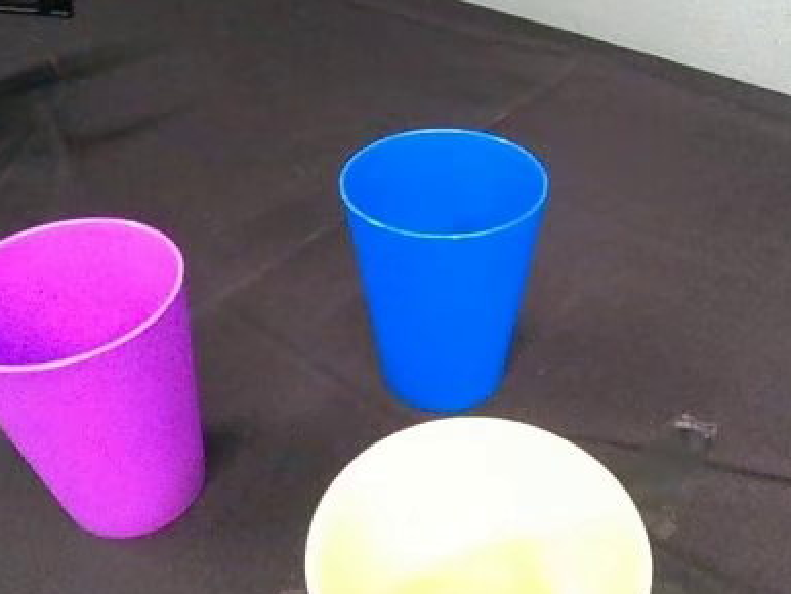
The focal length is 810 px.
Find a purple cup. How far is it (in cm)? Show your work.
Pixel: (58, 322)
Opposite edges: (9, 238), (202, 480)
Size in pixels = sqrt((202 - 9)^2 + (480 - 238)^2) = 310 px
Physical size ≈ 9.0 cm
Depth = focal length * physical size / size in pixels = 810 * 9.0 / 310 = 23.5 cm
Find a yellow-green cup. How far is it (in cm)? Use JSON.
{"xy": [482, 558], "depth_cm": 18.0}
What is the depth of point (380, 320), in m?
0.266
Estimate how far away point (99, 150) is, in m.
0.428
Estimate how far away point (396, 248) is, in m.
0.232
